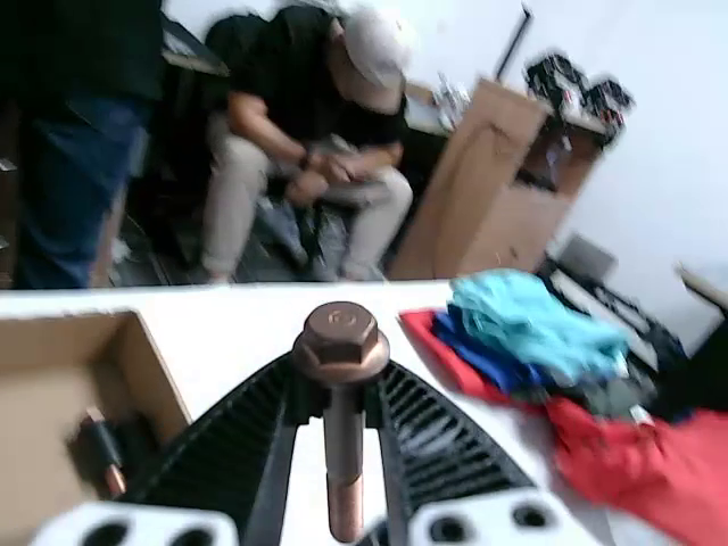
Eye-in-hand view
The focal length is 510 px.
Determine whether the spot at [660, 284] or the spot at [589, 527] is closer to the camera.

The spot at [589, 527]

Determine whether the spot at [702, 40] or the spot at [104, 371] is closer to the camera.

The spot at [104, 371]

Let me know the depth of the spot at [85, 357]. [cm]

About 37.0 centimetres

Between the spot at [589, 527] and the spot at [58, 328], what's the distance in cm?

About 42.1 centimetres

